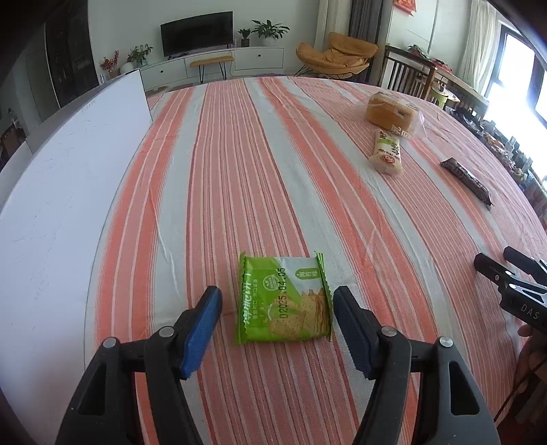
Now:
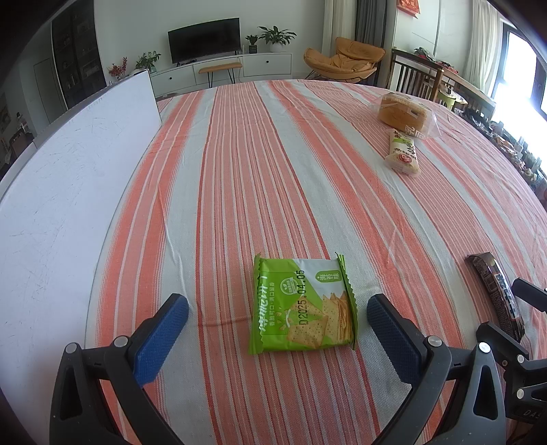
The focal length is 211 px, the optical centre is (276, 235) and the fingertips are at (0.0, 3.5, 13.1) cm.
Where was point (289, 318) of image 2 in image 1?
[270, 312]
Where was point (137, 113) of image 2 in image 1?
[127, 115]
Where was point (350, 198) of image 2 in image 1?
[332, 198]
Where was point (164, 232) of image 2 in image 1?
[156, 232]
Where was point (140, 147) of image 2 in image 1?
[130, 147]
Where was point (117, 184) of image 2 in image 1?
[108, 185]
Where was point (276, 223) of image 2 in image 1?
[261, 223]
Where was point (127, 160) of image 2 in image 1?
[119, 160]
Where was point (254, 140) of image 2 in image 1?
[241, 140]
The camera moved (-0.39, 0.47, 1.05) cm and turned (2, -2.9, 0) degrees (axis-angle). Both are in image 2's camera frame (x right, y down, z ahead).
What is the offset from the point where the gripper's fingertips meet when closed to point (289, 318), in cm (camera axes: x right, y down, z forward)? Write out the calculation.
Same point in image 1: (270, 312)
Lens distortion: small
With the camera's turn undone = (270, 312) rotated by (-2, 2.9, 0) degrees = (281, 320)
Parallax in x = 281 − 289 = -8 px, too small to triangulate
Depth by eye ≈ 9.6 cm
Right of the camera ≈ 0.6 cm
Down from the camera ≈ 4.0 cm
Offset = (right, down, depth) − fingertips = (0.6, 4.0, 9.6) − (0.0, 3.5, 13.1) = (0.6, 0.5, -3.5) cm
Would the fingertips close on that exact spot? maybe
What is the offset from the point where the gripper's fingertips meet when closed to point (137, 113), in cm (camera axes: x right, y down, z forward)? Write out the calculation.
Same point in image 1: (127, 115)
Lens distortion: too large to triangulate
Depth by eye ≈ 18.2 cm
Right of the camera ≈ -16.9 cm
Down from the camera ≈ -14.8 cm
Offset = (right, down, depth) − fingertips = (-16.9, -14.8, 18.2) − (0.0, 3.5, 13.1) = (-16.9, -18.3, 5.1) cm
Would the fingertips close on that exact spot? no
